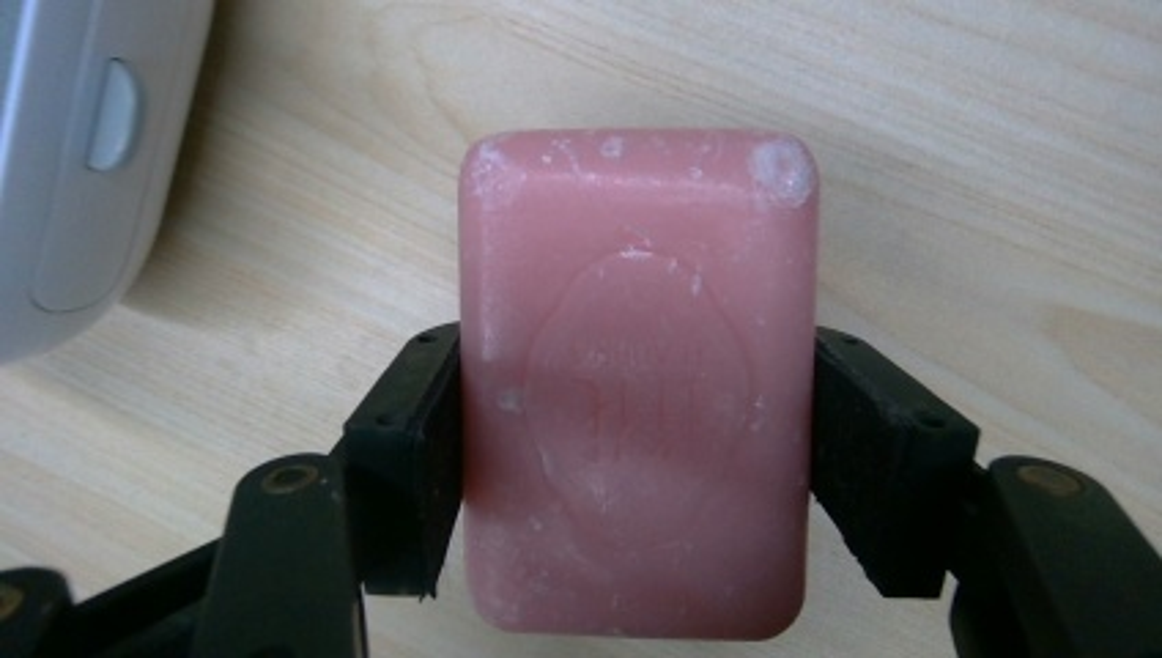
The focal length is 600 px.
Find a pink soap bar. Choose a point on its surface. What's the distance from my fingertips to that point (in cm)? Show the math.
Where the fingertips would meet: at (627, 363), depth ≈ 11.2 cm
Pink soap bar: at (639, 228), depth ≈ 7.5 cm
Ahead = object depth − fingertip depth = 7.5 − 11.2 = -3.7 cm
Right of the fingertips ≈ -0.1 cm
Down from the fingertips ≈ -1.9 cm
Straight-line distance = √(ahead² + right² + down²) = √((-3.7)² + (-0.1)² + (-1.9)²) = 4.2 cm
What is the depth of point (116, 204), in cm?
11.7
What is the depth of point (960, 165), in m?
0.129
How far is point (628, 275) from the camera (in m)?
0.076
